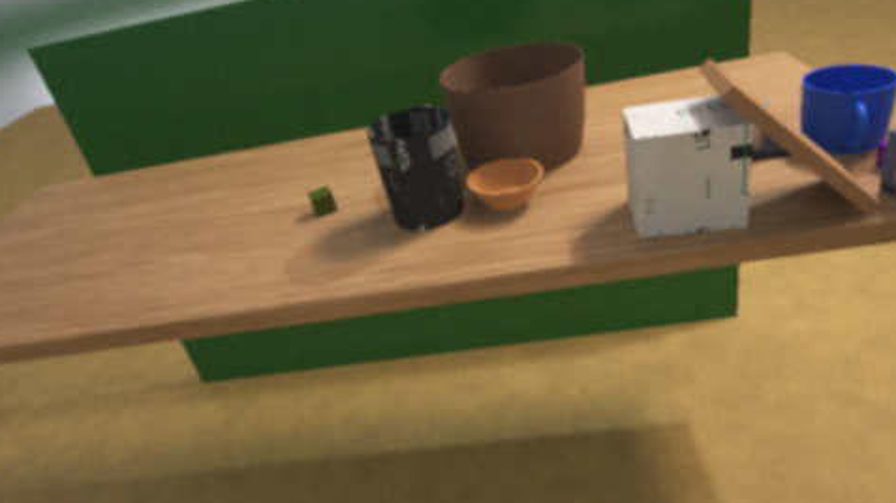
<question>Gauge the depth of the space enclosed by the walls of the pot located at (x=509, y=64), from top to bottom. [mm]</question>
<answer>130</answer>
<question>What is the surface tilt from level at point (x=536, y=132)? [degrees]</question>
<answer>85</answer>
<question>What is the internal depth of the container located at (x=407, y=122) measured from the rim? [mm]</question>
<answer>122</answer>
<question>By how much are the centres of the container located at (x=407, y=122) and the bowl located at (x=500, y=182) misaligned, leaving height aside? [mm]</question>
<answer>106</answer>
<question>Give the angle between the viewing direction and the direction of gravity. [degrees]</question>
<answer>58</answer>
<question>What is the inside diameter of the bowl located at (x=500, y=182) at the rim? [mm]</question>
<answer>91</answer>
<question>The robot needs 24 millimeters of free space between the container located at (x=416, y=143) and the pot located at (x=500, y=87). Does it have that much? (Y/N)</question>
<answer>Y</answer>
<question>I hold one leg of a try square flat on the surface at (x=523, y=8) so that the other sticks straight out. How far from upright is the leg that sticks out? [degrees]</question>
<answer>90</answer>
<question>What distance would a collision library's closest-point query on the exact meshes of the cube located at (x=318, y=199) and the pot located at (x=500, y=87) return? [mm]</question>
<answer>195</answer>
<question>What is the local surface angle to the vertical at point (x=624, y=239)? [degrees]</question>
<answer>90</answer>
